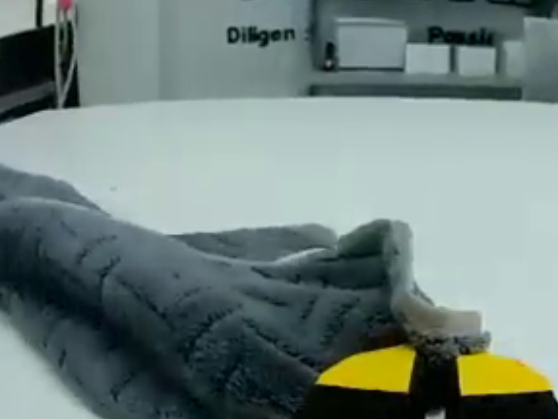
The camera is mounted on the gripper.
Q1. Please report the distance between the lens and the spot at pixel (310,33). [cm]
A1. approx. 234.3 centimeters

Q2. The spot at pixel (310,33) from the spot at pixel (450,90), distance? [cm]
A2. approx. 93.4 centimeters

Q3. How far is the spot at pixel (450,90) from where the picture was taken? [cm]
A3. approx. 225.6 centimeters

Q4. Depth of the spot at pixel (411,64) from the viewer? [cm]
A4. approx. 196.5 centimeters

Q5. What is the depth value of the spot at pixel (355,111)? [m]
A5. approx. 0.742 meters

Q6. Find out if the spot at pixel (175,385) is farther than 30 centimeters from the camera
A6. no

